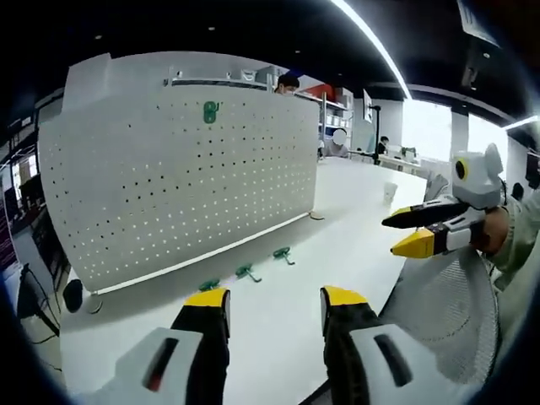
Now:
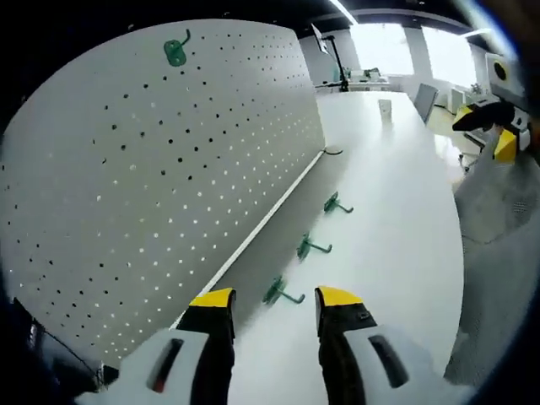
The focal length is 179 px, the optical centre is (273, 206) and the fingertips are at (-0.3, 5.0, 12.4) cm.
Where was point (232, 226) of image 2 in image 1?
[206, 238]
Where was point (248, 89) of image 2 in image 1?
[259, 150]
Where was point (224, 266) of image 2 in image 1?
[188, 261]
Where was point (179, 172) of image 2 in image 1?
[185, 191]
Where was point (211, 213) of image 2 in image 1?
[195, 223]
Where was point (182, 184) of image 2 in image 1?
[184, 198]
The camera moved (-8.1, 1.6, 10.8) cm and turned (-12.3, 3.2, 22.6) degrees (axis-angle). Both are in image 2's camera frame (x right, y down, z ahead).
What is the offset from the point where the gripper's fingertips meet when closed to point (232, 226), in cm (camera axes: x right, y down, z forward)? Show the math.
Match in image 1: (206, 238)
Lens distortion: too large to triangulate
Depth: about 26.8 cm
Right of the camera = (x - centre x) * depth / focal length = (232 - 273) * 26.8 / 179 = -6.1 cm
Down from the camera = (y - centre y) * depth / focal length = (226 - 206) * 26.8 / 179 = 3.0 cm
From the fingertips = (right, down, depth) - fingertips = (-6.1, 3.0, 26.8) - (-0.3, 5.0, 12.4) = (-5.8, -2.0, 14.4) cm
Between the fingers? no
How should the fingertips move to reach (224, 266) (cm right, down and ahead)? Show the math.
Match in image 1: (188, 261)
Lens distortion: too large to triangulate
Depth: about 26.6 cm
Right of the camera: about -7.7 cm
Down from the camera: about 9.5 cm
From the fingertips = (right, down, depth) - fingertips = (-7.7, 9.5, 26.6) - (-0.3, 5.0, 12.4) = (-7.4, 4.5, 14.2) cm
Between the fingers? no
